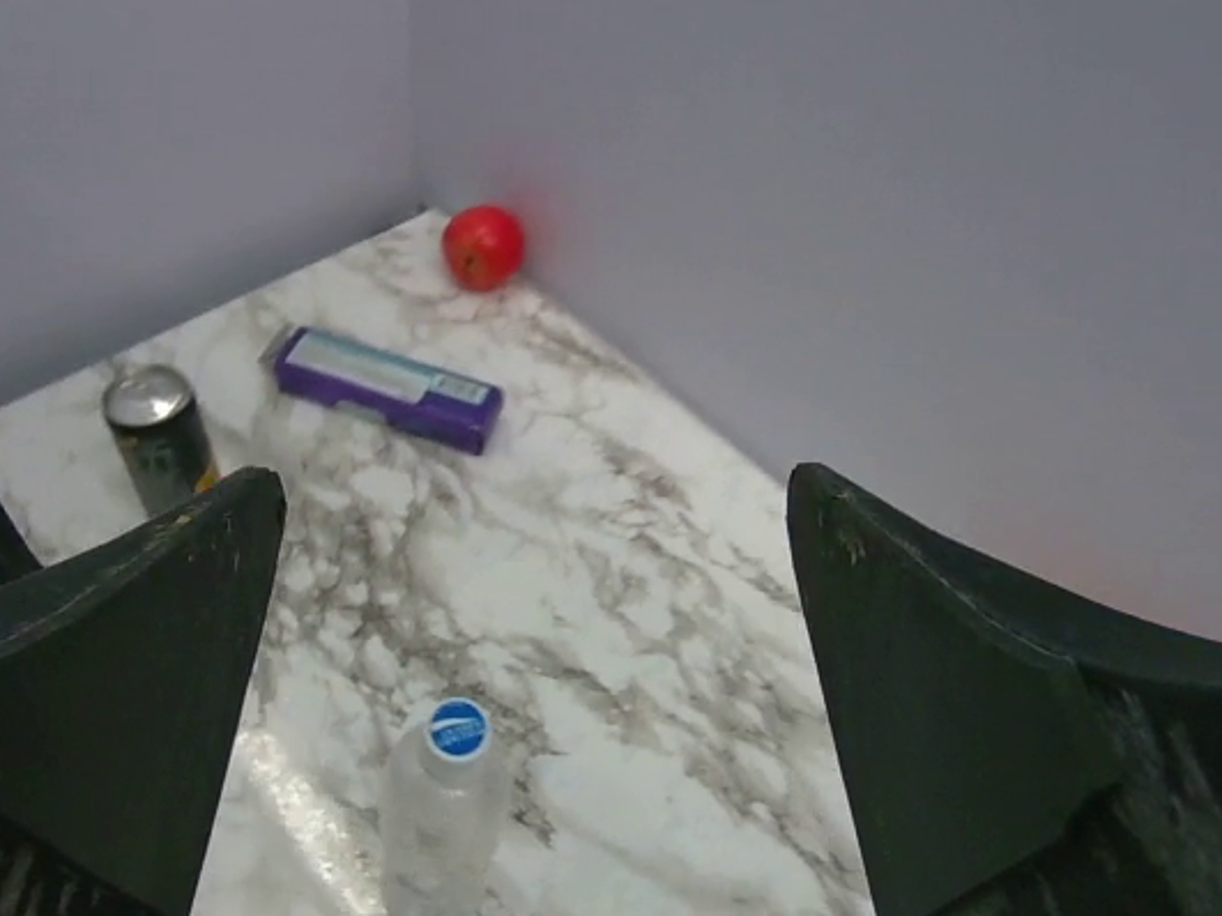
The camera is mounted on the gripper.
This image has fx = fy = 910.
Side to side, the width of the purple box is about 0.058 meters.
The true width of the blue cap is 0.027 meters.
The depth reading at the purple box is 0.735 meters.
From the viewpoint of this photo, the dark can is 0.572 meters away.
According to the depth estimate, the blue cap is 0.384 meters from the camera.
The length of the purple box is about 0.203 meters.
